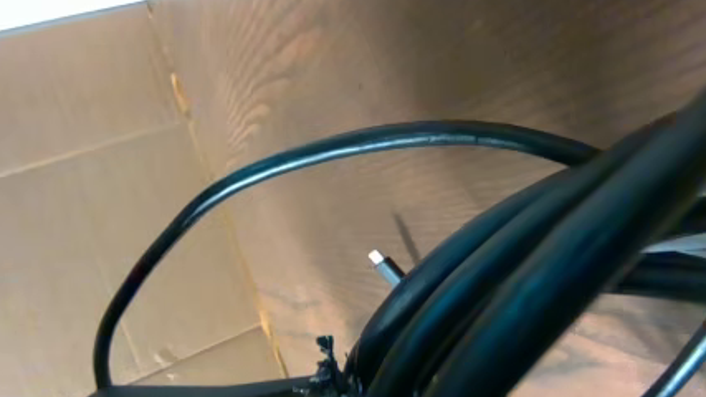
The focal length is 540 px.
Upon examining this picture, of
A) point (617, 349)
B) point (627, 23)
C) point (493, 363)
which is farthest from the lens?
point (617, 349)

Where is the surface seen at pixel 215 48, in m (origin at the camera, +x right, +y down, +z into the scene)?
(-0.145, -0.158, 0.568)

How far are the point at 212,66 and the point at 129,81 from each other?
0.35 meters

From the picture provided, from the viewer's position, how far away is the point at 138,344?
85.4 cm

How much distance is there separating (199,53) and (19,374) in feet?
1.83

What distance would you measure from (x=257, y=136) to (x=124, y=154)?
1.446 ft

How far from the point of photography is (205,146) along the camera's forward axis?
0.88 meters

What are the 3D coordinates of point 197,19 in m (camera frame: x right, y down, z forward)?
(-0.172, -0.198, 0.594)

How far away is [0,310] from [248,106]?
567mm

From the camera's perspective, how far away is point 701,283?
0.291 feet

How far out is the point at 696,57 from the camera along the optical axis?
0.12m

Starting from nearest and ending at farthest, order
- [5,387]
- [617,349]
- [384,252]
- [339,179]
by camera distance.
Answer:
[617,349]
[384,252]
[339,179]
[5,387]

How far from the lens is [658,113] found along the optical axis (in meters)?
0.13

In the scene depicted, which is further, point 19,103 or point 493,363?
point 19,103

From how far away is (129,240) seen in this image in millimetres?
864

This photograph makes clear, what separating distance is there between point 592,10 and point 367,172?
0.18 m

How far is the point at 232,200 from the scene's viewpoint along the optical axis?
830 mm

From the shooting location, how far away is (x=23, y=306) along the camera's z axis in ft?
2.63

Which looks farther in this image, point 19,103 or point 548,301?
point 19,103

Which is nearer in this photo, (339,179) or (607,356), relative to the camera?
(607,356)

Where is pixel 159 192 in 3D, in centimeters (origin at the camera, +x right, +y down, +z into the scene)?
(-32.0, -0.9, 88.8)

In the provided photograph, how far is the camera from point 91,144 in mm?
858

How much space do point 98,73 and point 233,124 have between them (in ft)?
1.31
